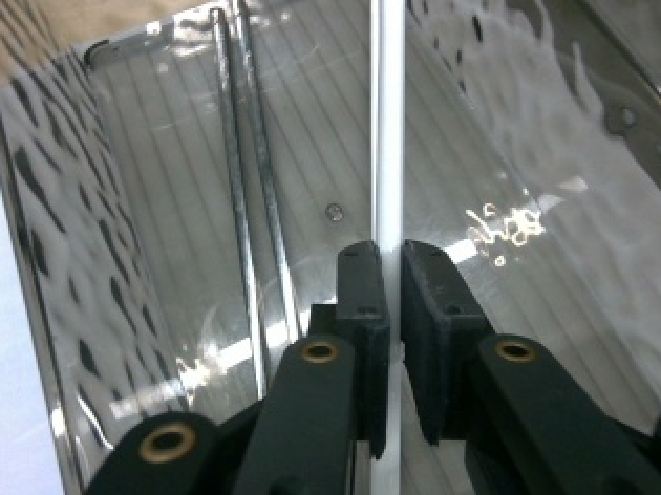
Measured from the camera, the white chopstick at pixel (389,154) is 9cm away.
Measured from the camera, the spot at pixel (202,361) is 16cm away.
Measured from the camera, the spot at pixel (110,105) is 21cm away.
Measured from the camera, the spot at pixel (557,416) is 5cm away.
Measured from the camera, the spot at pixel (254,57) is 21cm away.
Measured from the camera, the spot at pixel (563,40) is 13cm away.
